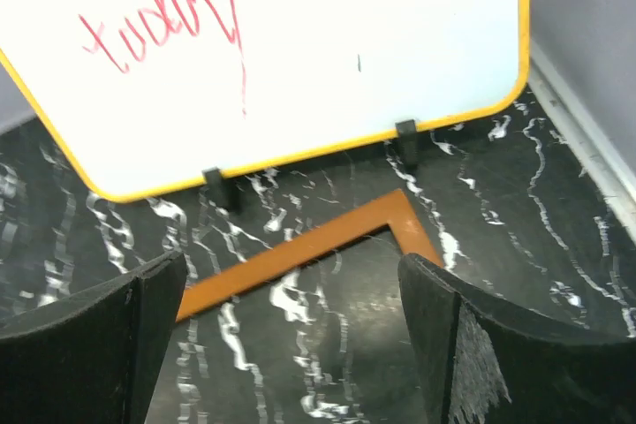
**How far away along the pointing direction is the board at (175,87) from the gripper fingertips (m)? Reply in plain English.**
Approximately 0.161 metres.

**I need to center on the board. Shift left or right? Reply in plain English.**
Left for the board.

